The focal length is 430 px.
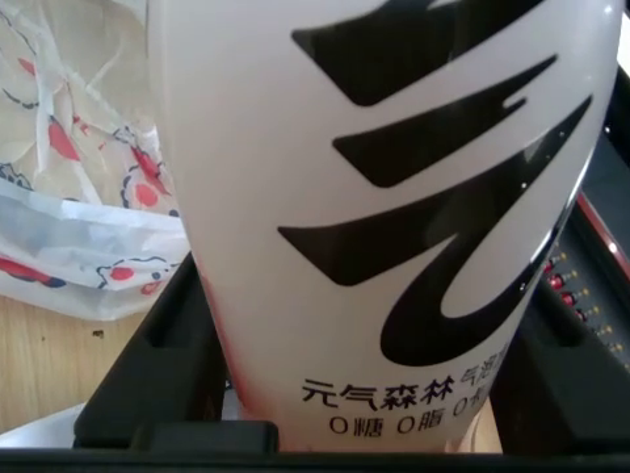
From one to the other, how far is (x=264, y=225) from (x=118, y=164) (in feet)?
0.888

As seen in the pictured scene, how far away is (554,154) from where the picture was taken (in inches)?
2.12

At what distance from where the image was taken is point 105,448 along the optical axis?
64 mm

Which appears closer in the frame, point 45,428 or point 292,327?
point 292,327

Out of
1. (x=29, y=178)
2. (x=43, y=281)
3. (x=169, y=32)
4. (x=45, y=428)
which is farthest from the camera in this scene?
(x=29, y=178)

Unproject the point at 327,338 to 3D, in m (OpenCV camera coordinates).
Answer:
(0.002, 0.015, 0.065)

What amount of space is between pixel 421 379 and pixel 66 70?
319 millimetres

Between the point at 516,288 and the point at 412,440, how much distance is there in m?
0.036

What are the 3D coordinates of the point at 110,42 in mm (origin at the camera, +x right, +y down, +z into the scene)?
(-161, -153, 341)

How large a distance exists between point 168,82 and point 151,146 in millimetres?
310

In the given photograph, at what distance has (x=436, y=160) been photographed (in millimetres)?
51

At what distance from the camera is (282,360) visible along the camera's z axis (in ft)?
0.230

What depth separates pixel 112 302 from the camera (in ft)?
0.668

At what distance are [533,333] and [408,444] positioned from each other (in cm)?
3.2

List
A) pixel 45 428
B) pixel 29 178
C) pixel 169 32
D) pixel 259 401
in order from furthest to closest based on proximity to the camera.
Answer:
pixel 29 178, pixel 45 428, pixel 259 401, pixel 169 32

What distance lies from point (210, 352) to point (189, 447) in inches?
0.91

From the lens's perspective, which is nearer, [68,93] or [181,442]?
[181,442]

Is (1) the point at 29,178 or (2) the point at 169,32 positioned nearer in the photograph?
(2) the point at 169,32

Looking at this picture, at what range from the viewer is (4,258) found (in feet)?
0.557

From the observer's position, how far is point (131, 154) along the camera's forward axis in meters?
0.310

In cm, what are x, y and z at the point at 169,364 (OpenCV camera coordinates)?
(-2.5, 2.3, 7.6)

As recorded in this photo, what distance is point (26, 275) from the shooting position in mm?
176

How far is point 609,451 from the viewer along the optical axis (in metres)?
0.062
